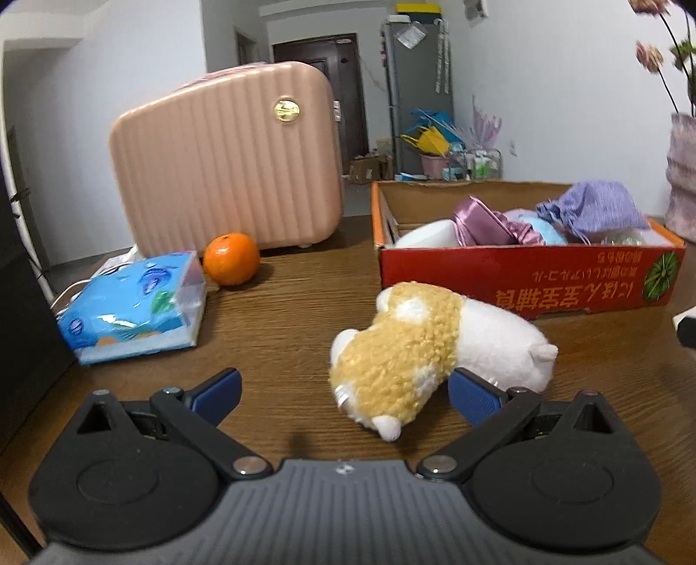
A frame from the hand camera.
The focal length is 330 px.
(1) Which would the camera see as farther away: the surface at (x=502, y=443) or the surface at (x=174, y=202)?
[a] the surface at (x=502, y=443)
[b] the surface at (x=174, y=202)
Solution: b
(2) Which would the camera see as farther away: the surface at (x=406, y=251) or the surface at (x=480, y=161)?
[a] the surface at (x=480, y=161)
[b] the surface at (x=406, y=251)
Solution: a
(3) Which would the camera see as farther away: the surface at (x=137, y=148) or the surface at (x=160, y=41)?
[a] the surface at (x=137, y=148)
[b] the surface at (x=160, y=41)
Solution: b
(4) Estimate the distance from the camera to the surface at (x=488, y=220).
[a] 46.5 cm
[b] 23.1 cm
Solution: b
